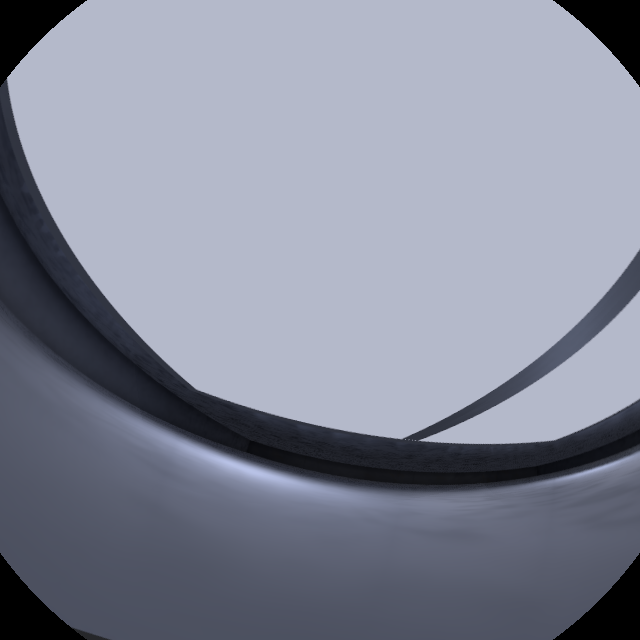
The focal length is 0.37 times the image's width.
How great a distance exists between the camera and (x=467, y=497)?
15.1 cm

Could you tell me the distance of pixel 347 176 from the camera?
0.073 metres

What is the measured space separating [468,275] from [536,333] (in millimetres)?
76

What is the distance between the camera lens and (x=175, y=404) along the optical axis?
676 mm

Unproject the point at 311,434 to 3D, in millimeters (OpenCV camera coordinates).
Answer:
(-21, 281, 539)

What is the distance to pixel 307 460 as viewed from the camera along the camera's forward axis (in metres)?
1.460

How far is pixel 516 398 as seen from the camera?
18.2 centimetres

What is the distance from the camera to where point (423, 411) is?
0.813ft

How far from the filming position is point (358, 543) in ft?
0.113

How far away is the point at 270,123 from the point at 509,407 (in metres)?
0.325

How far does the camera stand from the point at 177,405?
688mm

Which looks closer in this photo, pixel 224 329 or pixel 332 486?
pixel 224 329

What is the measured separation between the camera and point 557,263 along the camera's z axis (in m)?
0.069

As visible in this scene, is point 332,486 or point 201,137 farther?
point 332,486

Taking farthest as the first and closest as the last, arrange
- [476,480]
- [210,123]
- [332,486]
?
[476,480], [332,486], [210,123]

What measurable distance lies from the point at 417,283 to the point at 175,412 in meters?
0.859

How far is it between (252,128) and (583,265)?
0.157 metres

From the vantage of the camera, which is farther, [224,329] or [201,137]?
[224,329]

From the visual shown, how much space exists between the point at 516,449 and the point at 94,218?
906mm

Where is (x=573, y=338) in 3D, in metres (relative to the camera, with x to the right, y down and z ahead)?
(0.176, 0.013, 0.098)

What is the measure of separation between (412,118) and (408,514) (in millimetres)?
150

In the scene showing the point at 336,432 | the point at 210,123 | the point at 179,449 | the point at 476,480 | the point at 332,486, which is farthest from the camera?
the point at 476,480

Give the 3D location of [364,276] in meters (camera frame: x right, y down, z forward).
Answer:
(0.021, -0.021, 0.110)
